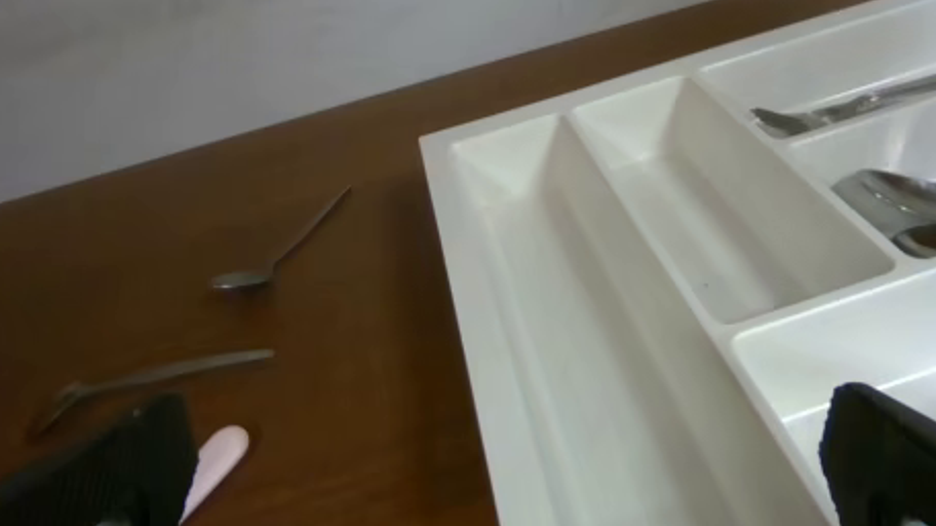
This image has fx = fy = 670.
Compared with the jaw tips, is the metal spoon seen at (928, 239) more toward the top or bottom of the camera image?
top
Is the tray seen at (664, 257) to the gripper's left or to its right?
right
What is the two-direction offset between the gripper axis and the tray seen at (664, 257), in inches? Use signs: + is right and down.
(2.5, 3.1)
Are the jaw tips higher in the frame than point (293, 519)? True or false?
true
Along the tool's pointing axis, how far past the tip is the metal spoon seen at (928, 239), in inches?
7.8
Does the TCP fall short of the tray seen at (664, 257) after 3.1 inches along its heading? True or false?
true
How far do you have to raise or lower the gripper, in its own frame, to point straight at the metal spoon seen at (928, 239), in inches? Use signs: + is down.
3.4
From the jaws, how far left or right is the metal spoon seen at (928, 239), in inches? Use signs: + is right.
7.7
